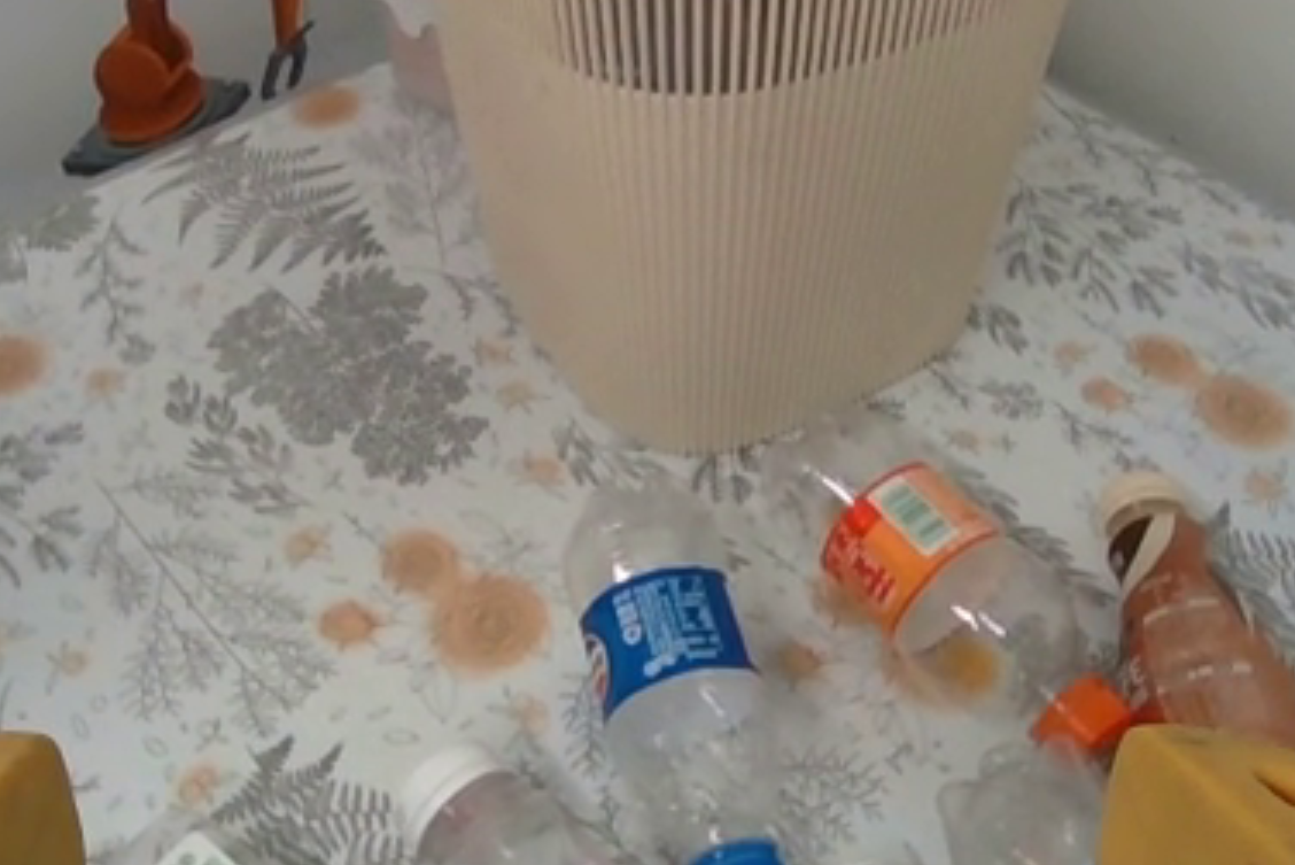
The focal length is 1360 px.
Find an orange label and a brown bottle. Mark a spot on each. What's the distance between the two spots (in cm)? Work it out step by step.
Orange label: at (910, 522), depth ≈ 48.7 cm
Brown bottle: at (1203, 666), depth ≈ 44.3 cm
Difference across the image ≈ 9.5 cm
Depth difference = 48.7 - 44.3 = 4.4 cm
Total distance = √(difference across the image² + depth difference²) = √(9.5² + 4.4²) = 10.5 cm
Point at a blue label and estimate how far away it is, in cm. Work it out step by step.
Pixel: (666, 625)
Edge pixels: (590, 655), (731, 611)
Size in pixels = √((731 - 590)² + (655 - 611)²) = 148 px
True size ≈ 5.1 cm
Depth = focal length · true size / size in pixels = 1360 · 5.1 / 148 = 46.9 cm
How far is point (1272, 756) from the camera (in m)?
0.09
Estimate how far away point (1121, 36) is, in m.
0.78
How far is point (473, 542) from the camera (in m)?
0.56
